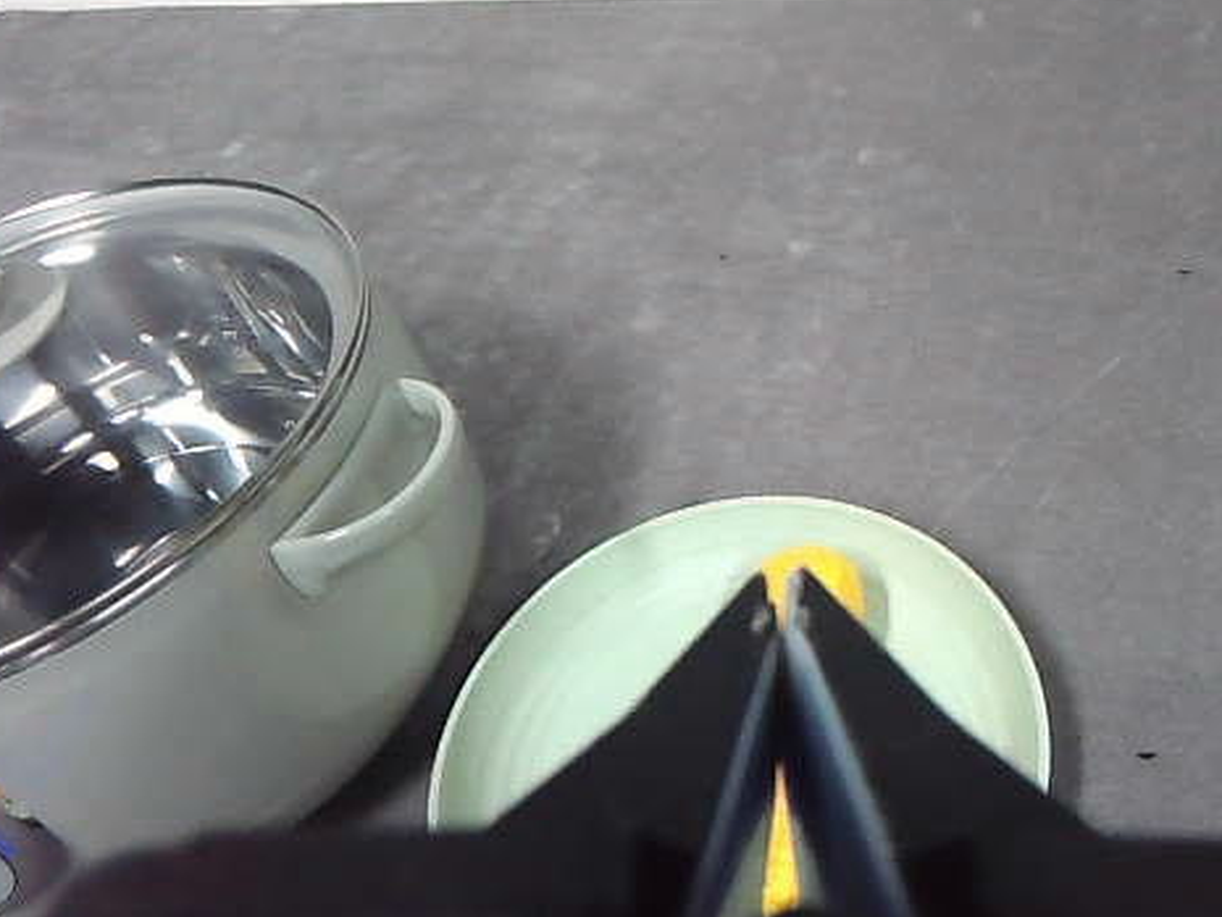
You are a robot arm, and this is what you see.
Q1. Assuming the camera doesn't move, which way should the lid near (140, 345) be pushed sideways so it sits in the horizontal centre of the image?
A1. right

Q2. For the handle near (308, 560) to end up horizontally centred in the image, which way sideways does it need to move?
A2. right

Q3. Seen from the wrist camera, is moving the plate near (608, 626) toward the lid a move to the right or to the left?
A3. left

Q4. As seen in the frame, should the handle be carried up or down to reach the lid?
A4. up

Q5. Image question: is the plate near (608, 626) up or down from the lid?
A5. down

